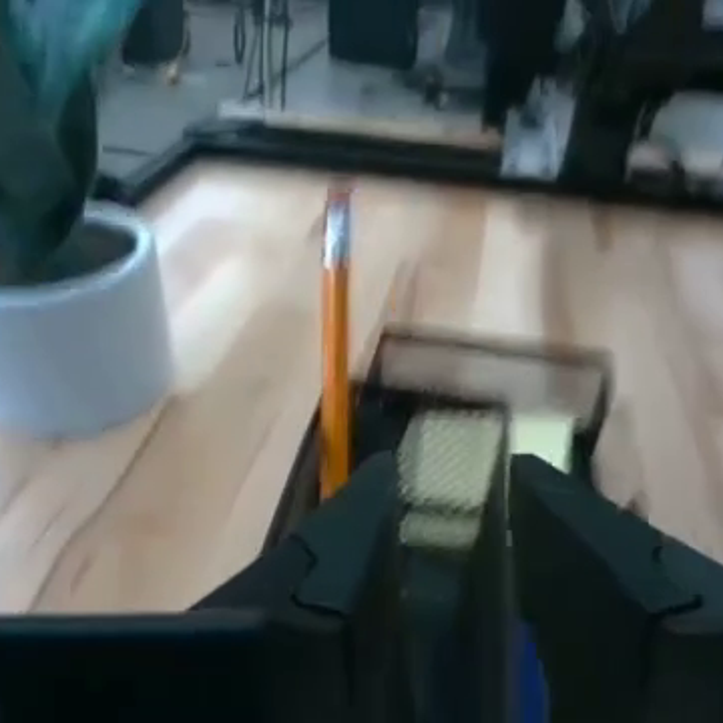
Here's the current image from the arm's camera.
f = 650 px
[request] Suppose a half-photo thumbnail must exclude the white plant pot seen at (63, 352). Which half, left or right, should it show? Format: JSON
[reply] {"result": "right"}
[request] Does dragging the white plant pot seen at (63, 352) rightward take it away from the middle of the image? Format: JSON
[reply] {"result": "no"}
